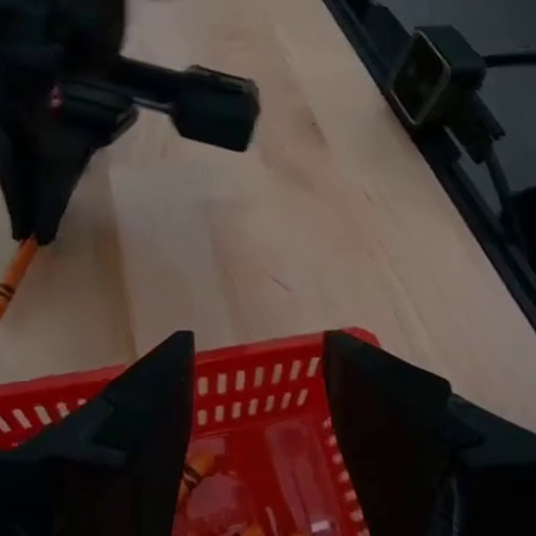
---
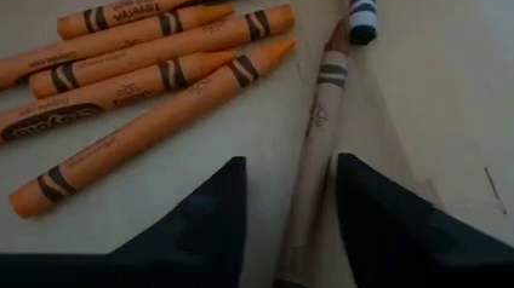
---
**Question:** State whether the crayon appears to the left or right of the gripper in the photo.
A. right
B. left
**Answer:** B. left

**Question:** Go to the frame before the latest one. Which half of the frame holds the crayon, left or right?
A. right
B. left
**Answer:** B. left

